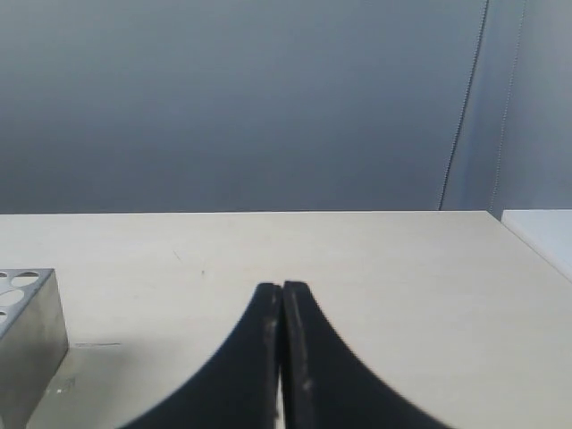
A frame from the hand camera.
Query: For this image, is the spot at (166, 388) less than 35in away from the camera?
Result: Yes
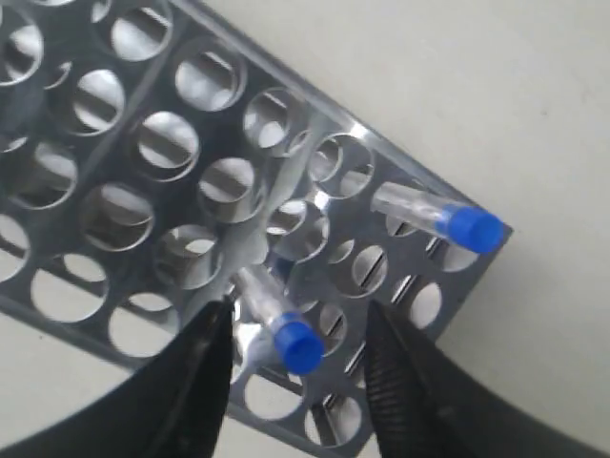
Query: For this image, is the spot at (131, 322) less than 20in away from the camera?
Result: Yes
